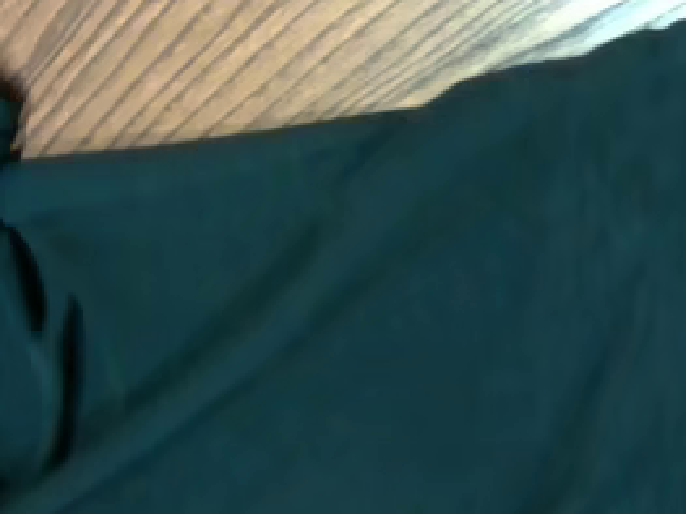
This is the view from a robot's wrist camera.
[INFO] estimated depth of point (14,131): 39.5 cm.
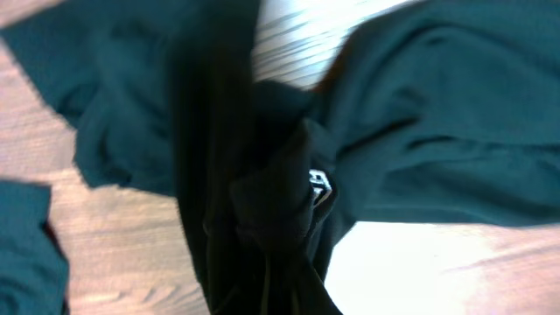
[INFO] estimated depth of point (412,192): 25.0 cm.
